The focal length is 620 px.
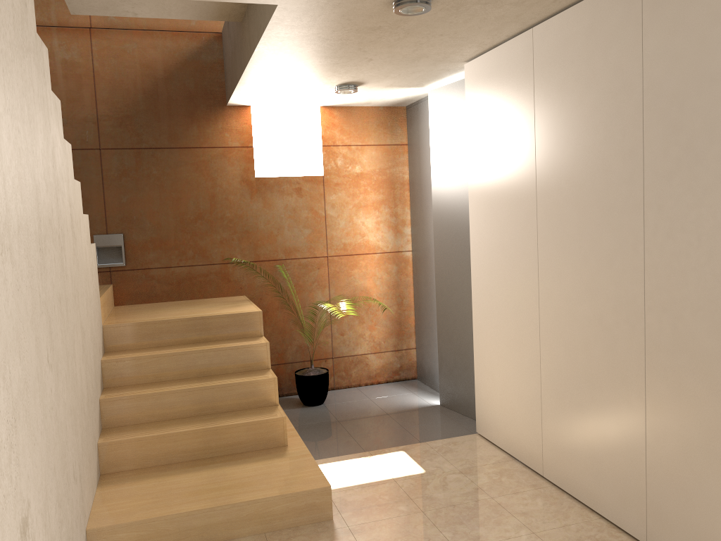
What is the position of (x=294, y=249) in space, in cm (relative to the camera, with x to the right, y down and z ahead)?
(-58, -19, 546)

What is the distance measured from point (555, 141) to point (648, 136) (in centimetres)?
64

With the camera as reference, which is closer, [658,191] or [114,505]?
[658,191]

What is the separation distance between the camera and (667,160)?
2.50 meters

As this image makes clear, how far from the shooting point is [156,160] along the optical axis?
507cm

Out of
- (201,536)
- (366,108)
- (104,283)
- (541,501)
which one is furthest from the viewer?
(366,108)

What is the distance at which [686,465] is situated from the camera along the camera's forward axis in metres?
2.52

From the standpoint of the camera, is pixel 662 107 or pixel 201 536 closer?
pixel 662 107

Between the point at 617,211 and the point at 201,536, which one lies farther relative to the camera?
the point at 201,536

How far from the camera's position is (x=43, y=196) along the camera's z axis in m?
2.42

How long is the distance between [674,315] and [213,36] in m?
4.17

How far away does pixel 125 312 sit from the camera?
4.66m

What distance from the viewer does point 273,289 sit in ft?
17.8

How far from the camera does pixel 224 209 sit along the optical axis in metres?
5.25

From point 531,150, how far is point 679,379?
145cm

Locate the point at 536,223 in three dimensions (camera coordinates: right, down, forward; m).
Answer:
(0.96, -0.26, 3.42)

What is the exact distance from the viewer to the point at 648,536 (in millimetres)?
2762

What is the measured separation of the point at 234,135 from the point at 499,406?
120 inches

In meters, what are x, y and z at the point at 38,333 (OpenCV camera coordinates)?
(-1.11, 0.22, 2.15)

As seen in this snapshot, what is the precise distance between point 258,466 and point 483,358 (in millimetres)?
1611

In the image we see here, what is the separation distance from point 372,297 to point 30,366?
12.8 feet

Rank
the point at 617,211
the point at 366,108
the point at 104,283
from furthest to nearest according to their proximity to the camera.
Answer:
the point at 366,108, the point at 104,283, the point at 617,211

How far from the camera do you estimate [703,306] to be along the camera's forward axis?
238 cm
